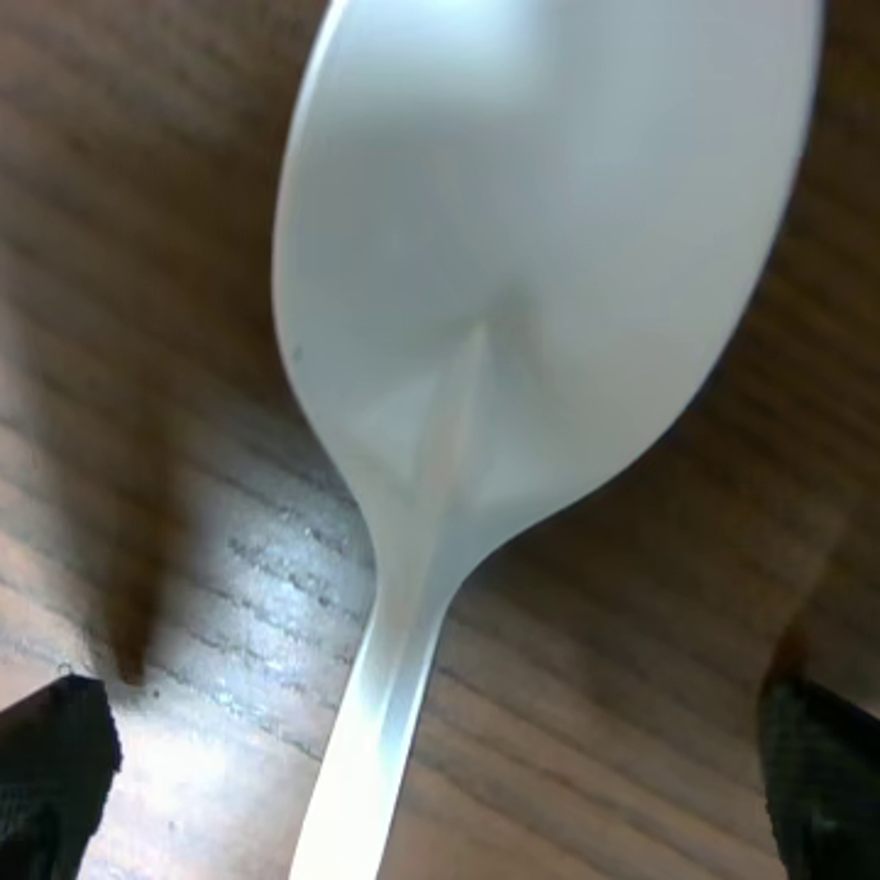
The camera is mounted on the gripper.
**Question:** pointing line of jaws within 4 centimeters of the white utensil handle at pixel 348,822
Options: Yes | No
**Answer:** Yes

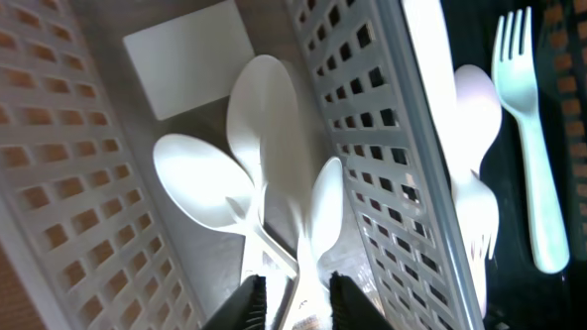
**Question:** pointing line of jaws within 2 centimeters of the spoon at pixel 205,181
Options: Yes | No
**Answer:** No

